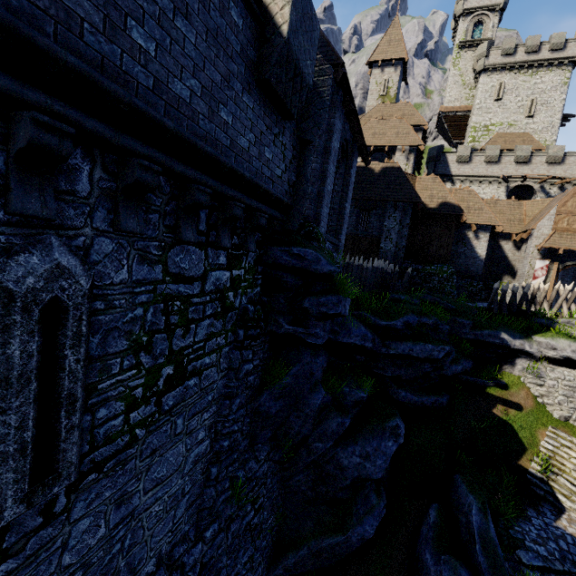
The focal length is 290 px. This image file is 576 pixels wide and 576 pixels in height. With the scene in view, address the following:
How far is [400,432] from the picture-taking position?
413 inches

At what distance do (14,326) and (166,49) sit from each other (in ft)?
10.6

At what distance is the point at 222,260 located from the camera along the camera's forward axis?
5.58m

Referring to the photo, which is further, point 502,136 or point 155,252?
point 502,136

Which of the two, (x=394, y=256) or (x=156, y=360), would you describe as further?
(x=394, y=256)

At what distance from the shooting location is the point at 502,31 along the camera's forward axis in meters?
73.3

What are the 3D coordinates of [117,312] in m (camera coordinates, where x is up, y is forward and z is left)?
(-0.31, 3.65, 2.15)

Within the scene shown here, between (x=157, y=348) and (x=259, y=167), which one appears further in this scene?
(x=259, y=167)

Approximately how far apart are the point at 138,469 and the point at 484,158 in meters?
43.8

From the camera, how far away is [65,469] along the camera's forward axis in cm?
322

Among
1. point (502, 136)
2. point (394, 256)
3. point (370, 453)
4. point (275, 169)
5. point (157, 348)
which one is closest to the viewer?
point (157, 348)

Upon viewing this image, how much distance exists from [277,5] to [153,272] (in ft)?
15.3

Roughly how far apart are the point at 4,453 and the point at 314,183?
9.09m

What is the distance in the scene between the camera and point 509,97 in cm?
3834

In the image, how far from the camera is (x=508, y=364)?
1560 cm

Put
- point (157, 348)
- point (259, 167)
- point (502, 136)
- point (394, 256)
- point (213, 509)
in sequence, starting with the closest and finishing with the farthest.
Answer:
point (157, 348) < point (259, 167) < point (213, 509) < point (394, 256) < point (502, 136)

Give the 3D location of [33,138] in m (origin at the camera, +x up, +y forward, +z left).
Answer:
(1.19, 2.31, 2.03)

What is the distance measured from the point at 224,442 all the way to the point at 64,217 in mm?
5591

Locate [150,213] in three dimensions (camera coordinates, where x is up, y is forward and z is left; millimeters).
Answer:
(987, 3855, 1834)

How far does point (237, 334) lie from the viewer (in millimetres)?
6511

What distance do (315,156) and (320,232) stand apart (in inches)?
96.4

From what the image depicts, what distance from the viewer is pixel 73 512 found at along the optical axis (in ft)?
11.6

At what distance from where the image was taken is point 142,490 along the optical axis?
15.1 ft
